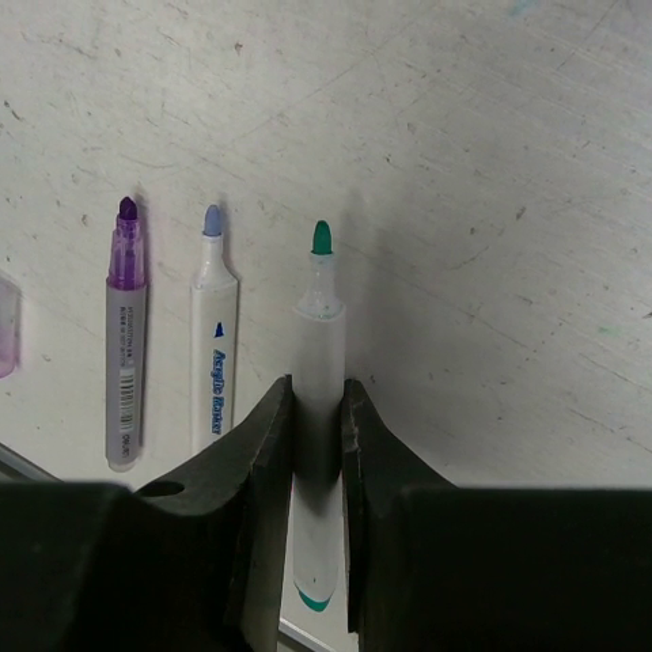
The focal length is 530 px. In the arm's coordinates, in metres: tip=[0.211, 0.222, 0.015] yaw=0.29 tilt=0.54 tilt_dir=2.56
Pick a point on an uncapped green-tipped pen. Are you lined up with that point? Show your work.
Uncapped green-tipped pen: pixel (318, 319)
Where the gripper would land: (325, 386)
Offset right in the image ≈ 0.005 m
Offset up in the image ≈ 0.029 m
Image right, in the arm's axes = (cos(yaw), sin(yaw)) = (cos(0.29), sin(0.29)) = (0.958, 0.286)
Image up, in the arm's axes = (-sin(yaw), cos(yaw)) = (-0.286, 0.958)
Move = offset right × image right + offset up × image up = 0.005 × (0.958, 0.286) + 0.029 × (-0.286, 0.958) = (-0.004, 0.029) m
Goal = tip + move = (0.211, 0.222) + (-0.004, 0.029) = (0.207, 0.251) m
Distance to move = √((-0.004)² + 0.029²) = 0.029 m
Lined up (within 0.02 m)? 0.029 ≥ 0.02, so no
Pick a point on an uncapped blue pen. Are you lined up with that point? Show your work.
Uncapped blue pen: pixel (215, 340)
Where the gripper would land: (325, 386)
Offset right in the image ≈ -0.028 m
Offset up in the image ≈ 0.014 m
Image right, in the arm's axes = (cos(yaw), sin(yaw)) = (cos(0.29), sin(0.29)) = (0.958, 0.286)
Image up, in the arm's axes = (-sin(yaw), cos(yaw)) = (-0.286, 0.958)
Move = offset right × image right + offset up × image up = -0.028 × (0.958, 0.286) + 0.014 × (-0.286, 0.958) = (-0.031, 0.005) m
Goal = tip + move = (0.211, 0.222) + (-0.031, 0.005) = (0.180, 0.227) m
Distance to move = √((-0.031)² + 0.005²) = 0.031 m
Lined up (within 0.02 m)? 0.031 ≥ 0.02, so no
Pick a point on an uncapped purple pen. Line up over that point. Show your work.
Uncapped purple pen: pixel (125, 340)
Where the gripper would land: (325, 386)
Offset right in the image ≈ -0.060 m
Offset up in the image ≈ 0.008 m
Image right, in the arm's axes = (cos(yaw), sin(yaw)) = (cos(0.29), sin(0.29)) = (0.958, 0.286)
Image up, in the arm's axes = (-sin(yaw), cos(yaw)) = (-0.286, 0.958)
Move = offset right × image right + offset up × image up = -0.060 × (0.958, 0.286) + 0.008 × (-0.286, 0.958) = (-0.060, -0.009) m
Goal = tip + move = (0.211, 0.222) + (-0.060, -0.009) = (0.151, 0.213) m
Distance to move = √((-0.060)² + (-0.009)²) = 0.061 m
Lined up already (within 0.02 m)? 0.061 ≥ 0.02, so no
